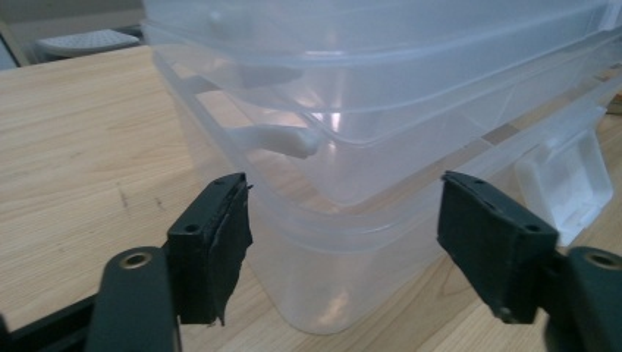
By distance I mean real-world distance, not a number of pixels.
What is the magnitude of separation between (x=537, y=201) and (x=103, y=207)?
28.7cm

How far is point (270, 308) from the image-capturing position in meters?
0.182

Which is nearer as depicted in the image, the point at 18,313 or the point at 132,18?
the point at 18,313

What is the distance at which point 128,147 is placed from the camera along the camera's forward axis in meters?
0.277

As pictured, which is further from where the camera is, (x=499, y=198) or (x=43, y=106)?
(x=43, y=106)

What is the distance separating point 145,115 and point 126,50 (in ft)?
0.564

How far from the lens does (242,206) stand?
89mm

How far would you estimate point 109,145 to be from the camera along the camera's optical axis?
0.277 m

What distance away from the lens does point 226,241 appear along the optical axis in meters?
0.077

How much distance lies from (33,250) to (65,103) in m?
0.186

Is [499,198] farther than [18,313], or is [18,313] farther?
[18,313]

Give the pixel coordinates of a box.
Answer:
[352, 132]

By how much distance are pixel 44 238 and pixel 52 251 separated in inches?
0.55

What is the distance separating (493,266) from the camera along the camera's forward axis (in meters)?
0.076

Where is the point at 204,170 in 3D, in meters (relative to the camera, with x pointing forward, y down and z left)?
(0.238, -0.004, 0.080)

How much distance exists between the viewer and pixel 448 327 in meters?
0.182

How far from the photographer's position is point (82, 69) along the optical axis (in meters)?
0.376

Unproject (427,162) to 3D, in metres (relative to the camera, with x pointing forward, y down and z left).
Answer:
(0.280, -0.013, -0.102)
